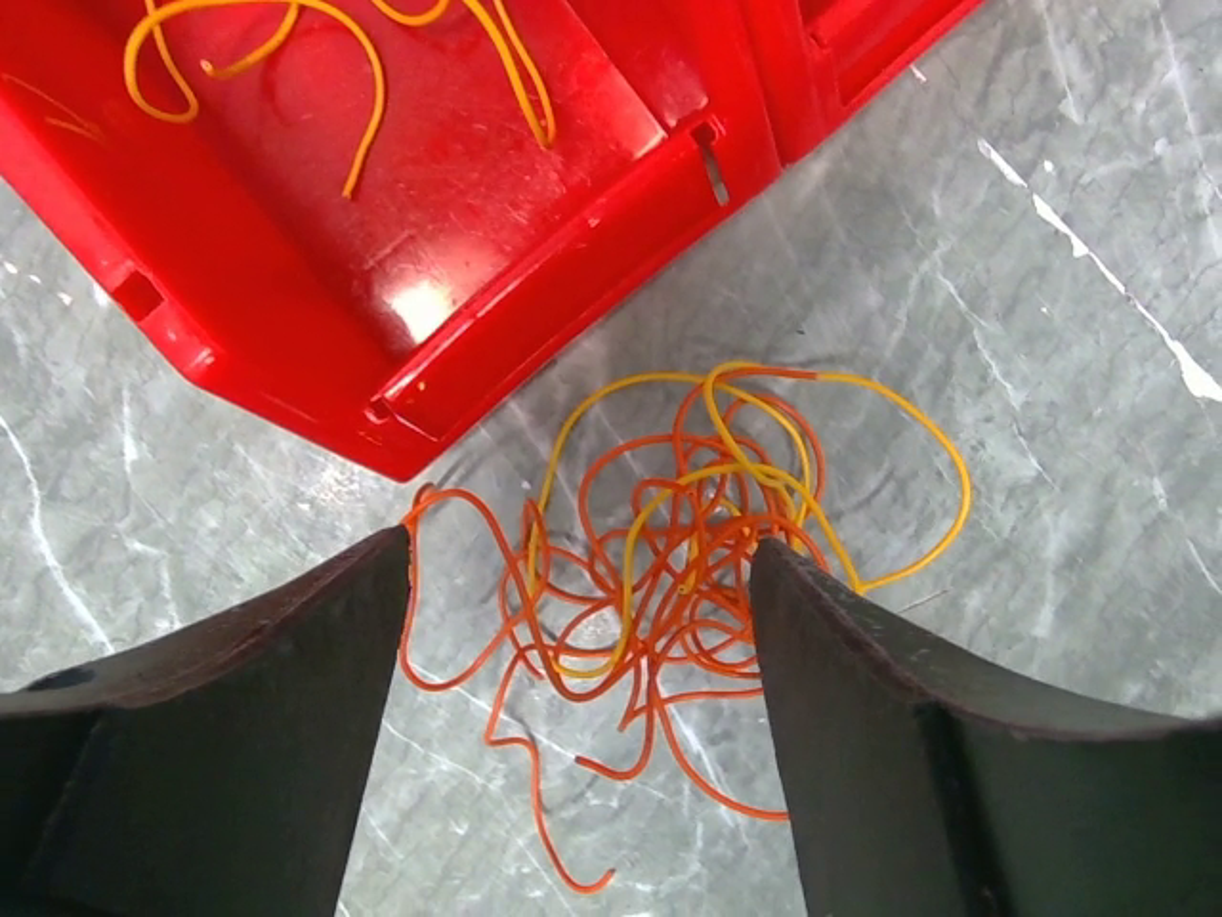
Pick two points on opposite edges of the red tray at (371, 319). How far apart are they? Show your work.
Real size ~ 12.5 cm
Edges: (63, 239), (694, 239)
Size in pixels = 694 - 63 = 631 px
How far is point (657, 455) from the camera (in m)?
0.218
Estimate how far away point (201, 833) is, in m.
0.076
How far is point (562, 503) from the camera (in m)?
0.220
